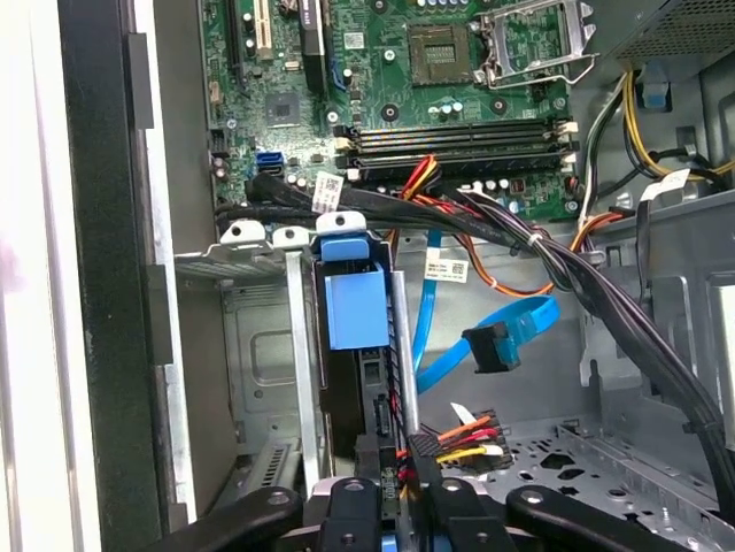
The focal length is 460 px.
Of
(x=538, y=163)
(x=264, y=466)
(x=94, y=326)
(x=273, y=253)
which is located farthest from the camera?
(x=538, y=163)

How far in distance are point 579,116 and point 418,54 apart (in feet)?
0.403

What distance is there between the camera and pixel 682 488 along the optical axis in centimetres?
21.8

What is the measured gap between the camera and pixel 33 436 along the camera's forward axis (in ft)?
0.998

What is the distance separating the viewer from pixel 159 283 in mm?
145

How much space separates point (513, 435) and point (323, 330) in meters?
0.214

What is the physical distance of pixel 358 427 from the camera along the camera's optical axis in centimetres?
16.3

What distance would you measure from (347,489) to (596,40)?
1.005ft

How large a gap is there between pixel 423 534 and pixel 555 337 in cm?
23.7

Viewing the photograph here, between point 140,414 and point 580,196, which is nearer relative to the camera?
point 140,414

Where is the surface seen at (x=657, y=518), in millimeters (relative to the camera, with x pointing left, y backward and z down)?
(-129, -198, 104)

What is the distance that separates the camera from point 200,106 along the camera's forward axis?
0.937 feet

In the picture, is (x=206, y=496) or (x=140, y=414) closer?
(x=140, y=414)

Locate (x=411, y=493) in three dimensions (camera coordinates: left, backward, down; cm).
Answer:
(-1.5, -14.1, 6.6)

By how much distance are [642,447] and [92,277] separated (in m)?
0.300

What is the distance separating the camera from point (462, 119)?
12.09 inches

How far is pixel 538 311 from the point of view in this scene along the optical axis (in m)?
0.188

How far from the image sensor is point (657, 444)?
0.844ft

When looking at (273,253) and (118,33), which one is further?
(273,253)

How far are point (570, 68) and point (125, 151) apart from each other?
279 millimetres

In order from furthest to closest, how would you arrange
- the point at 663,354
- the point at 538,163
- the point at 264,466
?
the point at 538,163 > the point at 264,466 > the point at 663,354

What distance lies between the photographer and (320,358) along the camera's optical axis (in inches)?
6.43

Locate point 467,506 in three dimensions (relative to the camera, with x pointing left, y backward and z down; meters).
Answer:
(-0.024, -0.106, 0.053)
